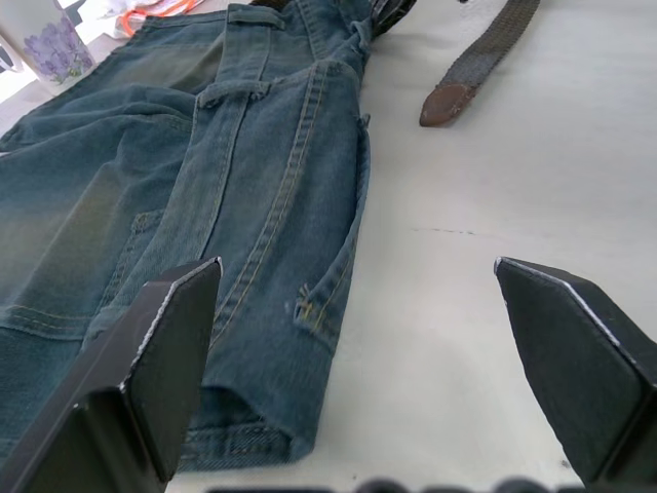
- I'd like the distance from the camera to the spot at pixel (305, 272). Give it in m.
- The camera is 0.189m from the spot at pixel (305, 272).
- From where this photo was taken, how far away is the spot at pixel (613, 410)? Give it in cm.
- It's 6.2cm away.
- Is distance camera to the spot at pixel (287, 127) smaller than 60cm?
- yes
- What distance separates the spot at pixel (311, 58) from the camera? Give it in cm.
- Somewhere near 34.4cm.
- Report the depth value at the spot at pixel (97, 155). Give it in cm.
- It's about 34.8cm away.
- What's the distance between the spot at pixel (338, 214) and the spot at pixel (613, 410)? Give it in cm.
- 16.3cm or so.
